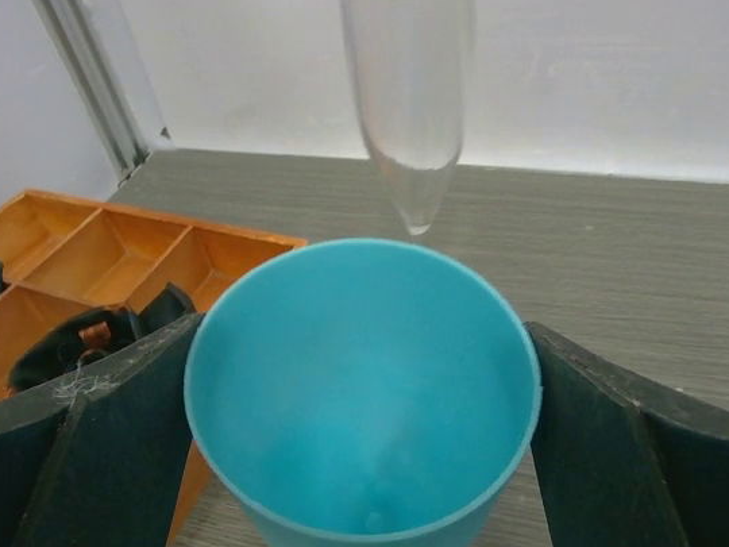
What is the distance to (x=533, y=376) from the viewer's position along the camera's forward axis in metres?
0.12

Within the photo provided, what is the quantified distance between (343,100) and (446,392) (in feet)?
1.28

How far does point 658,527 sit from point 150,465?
0.09 metres

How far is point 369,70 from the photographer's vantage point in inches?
8.42

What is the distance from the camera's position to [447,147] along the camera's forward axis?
244 millimetres

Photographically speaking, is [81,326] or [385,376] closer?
[385,376]

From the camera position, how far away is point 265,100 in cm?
50.9

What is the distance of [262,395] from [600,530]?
0.298ft

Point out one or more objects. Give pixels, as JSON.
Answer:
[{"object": "blue wine glass", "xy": [363, 403]}, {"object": "clear flute glass", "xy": [408, 79]}]

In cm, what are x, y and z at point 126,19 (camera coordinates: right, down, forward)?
(-22.1, -23.6, 48.8)

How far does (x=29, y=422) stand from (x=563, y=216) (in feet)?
1.30

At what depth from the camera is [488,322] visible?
13.6cm

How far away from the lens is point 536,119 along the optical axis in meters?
0.45

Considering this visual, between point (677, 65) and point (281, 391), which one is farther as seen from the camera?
point (677, 65)

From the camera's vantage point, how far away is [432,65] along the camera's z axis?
20.6 cm

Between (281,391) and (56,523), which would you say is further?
(281,391)

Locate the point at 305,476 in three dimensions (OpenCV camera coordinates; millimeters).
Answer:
(-18, 61, 159)

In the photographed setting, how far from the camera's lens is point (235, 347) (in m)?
0.14
